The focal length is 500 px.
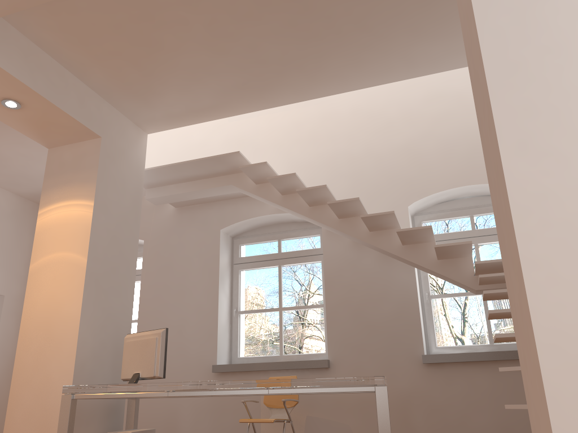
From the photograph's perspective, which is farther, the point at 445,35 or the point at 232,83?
the point at 232,83

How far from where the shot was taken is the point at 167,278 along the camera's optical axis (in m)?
6.25

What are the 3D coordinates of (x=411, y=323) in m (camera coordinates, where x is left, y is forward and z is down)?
(-1.25, 5.12, 1.09)

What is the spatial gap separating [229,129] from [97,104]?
220 centimetres

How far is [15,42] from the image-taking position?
3.88 metres

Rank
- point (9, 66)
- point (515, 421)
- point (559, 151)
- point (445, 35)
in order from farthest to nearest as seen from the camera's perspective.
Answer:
point (515, 421) → point (445, 35) → point (9, 66) → point (559, 151)

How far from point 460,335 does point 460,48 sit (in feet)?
13.6

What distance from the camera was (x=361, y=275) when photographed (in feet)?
17.9

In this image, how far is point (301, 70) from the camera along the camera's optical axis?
4.48 meters

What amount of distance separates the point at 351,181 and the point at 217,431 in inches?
124

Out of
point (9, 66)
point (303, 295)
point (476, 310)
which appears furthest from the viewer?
point (303, 295)

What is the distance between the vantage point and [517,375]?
466 centimetres

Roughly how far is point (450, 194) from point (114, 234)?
140 inches

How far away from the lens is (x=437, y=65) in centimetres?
446

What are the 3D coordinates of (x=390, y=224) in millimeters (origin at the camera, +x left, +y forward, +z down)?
(-948, 4681, 77)

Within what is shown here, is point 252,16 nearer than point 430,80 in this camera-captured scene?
Yes

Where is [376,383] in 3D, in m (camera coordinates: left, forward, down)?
(-0.56, 3.19, 1.06)

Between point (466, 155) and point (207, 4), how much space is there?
3.24 metres

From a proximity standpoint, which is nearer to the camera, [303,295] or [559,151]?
[559,151]

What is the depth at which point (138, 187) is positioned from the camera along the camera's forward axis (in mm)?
5192

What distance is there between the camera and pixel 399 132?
5.84 metres

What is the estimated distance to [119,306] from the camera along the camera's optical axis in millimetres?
4650

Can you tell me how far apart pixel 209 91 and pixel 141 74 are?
0.64 metres
